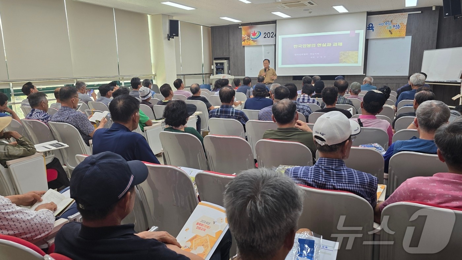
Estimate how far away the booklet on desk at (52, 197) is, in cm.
179.2
